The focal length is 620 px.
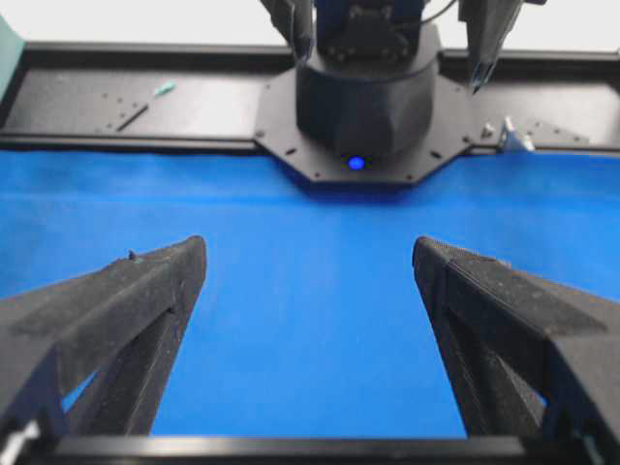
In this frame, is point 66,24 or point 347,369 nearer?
point 347,369

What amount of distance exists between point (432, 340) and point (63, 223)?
1.065ft

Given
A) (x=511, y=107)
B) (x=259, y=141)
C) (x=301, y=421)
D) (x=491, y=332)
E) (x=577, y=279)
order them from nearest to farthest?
(x=491, y=332)
(x=301, y=421)
(x=577, y=279)
(x=259, y=141)
(x=511, y=107)

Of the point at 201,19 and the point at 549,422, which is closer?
the point at 549,422

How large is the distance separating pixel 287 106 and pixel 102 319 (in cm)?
51.2

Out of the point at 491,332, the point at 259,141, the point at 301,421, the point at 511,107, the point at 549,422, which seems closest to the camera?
the point at 549,422

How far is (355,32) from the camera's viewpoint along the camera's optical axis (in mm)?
505

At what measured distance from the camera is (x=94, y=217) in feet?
1.76

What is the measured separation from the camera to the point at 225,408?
41.2 centimetres

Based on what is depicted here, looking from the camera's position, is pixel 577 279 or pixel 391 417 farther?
pixel 577 279

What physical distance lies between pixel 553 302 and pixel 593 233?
17.80 inches

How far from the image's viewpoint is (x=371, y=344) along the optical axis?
0.45 metres

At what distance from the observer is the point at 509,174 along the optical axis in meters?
0.55

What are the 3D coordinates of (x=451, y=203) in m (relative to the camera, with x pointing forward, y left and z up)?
(0.536, -0.132, 0.021)

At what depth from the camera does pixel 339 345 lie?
44.5cm

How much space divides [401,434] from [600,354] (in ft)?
1.08

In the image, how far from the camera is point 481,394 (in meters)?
0.13

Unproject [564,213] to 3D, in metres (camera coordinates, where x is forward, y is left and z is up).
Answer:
(0.527, -0.227, 0.013)

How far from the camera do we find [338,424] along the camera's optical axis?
0.40 m

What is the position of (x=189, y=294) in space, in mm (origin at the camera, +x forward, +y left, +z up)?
(155, 28, -17)

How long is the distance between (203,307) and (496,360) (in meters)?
0.36

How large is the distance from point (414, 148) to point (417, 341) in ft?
0.61

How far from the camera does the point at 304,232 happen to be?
20.38 inches
